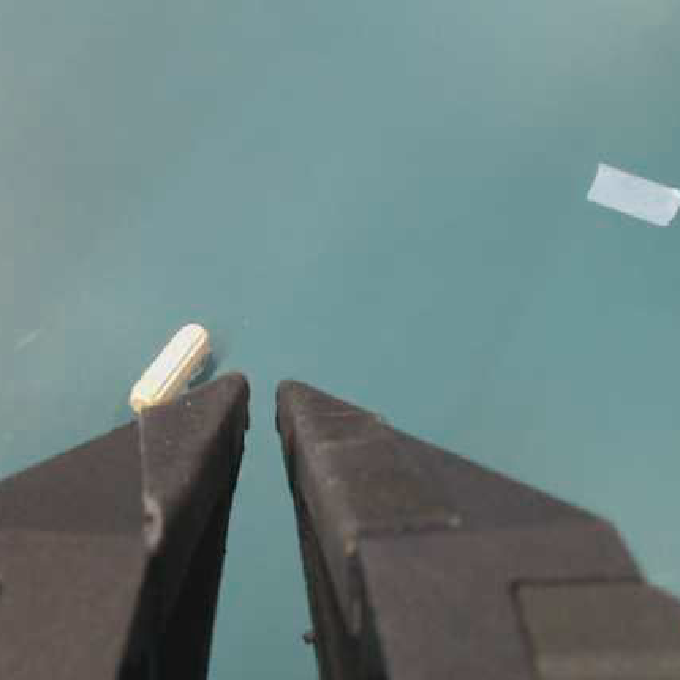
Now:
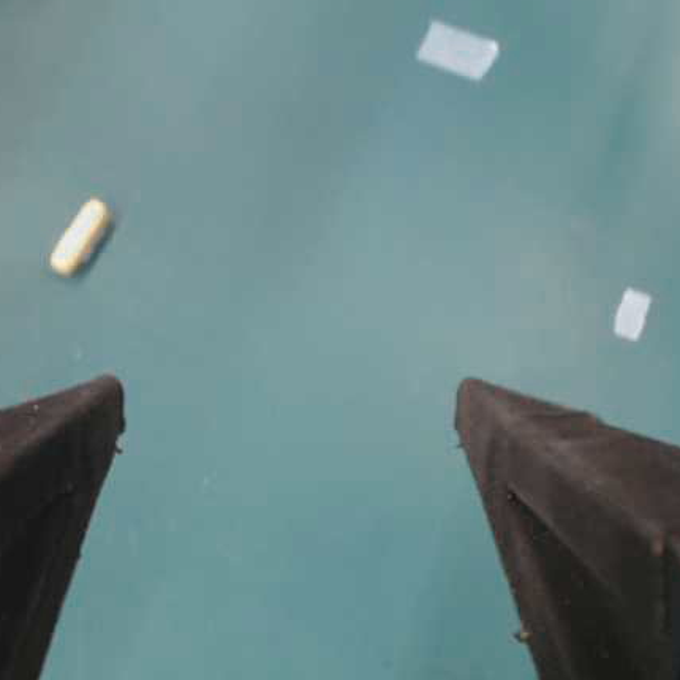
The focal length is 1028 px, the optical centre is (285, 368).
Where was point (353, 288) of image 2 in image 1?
[543, 457]
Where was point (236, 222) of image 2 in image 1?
[378, 366]
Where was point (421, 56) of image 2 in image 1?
[591, 198]
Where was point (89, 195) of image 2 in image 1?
[183, 322]
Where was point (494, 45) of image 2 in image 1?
[676, 193]
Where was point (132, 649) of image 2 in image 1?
out of view
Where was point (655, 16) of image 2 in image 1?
out of view
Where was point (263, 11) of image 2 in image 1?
[398, 143]
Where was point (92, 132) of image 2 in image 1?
[190, 253]
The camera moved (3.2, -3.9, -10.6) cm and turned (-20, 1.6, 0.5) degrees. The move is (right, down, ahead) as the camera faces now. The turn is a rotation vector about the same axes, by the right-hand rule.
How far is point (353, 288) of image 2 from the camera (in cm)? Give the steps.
Same point in image 1: (543, 457)
Lens distortion: small
Without the rotation = (543, 457) rotated by (20, -1.6, -0.5) degrees = (519, 90)
Parallax in y = 90 - 288 = -198 px
Pixels from centre = 90 - 368 = -278 px
Depth = (focal length * move down - pixels from centre * move ahead) / parallax = (1028 * (-3.9) - (-278) * (-10.6)) / (-198) = (-4009.2 - 2946.8) / (-198) = -6956 / (-198) = 35.1 cm
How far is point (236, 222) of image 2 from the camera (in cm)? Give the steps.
Same point in image 1: (378, 366)
Lens distortion: small
Without the rotation = (378, 366) rotated by (20, -1.6, -0.5) degrees = (352, -9)
Parallax in y = -9 - 222 = -231 px
Pixels from centre = -9 - 368 = -377 px
Depth = (focal length * move down - pixels from centre * move ahead) / parallax = (1028 * (-3.9) - (-377) * (-10.6)) / (-231) = (-4009.2 - 3996.2) / (-231) = -8005.4 / (-231) = 34.7 cm
